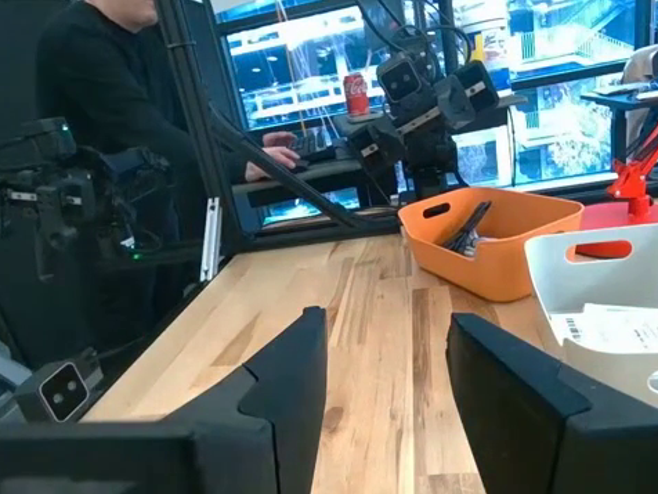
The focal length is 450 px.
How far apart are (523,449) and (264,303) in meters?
0.53

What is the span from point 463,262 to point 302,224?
1.341ft

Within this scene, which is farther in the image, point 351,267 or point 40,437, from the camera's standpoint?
point 351,267

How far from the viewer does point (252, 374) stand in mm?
72

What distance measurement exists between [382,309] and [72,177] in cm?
59.3

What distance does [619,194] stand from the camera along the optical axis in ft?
1.76

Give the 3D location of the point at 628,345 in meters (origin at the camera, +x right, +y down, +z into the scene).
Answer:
(0.229, 0.075, 0.331)

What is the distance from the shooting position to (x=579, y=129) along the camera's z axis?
3346mm

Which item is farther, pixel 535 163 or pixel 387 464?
pixel 535 163

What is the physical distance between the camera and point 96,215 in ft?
2.69

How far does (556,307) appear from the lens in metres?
0.41

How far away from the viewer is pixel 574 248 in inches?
16.01

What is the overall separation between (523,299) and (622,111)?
7.463 ft

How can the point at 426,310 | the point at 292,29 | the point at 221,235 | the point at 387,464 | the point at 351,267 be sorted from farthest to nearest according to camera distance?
the point at 292,29, the point at 221,235, the point at 351,267, the point at 426,310, the point at 387,464

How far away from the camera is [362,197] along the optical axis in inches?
44.16

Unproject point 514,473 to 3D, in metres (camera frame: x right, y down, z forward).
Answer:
(0.030, 0.036, 0.070)

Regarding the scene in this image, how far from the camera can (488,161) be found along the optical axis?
3.54 meters

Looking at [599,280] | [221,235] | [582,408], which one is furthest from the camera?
[221,235]

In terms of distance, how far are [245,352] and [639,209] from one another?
0.51m

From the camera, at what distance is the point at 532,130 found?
3.42m

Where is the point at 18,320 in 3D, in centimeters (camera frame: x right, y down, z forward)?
(-146.5, 34.7, 216.5)

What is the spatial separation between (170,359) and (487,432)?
0.47 meters

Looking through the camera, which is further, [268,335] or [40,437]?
[268,335]
